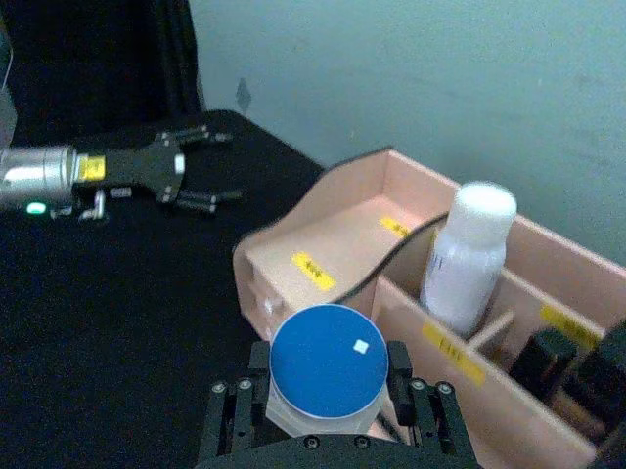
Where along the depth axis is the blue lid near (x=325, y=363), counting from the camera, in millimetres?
152
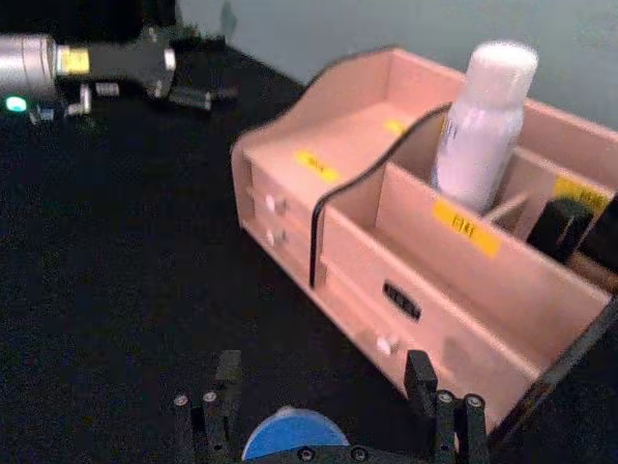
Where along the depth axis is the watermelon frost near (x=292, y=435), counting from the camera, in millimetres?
203
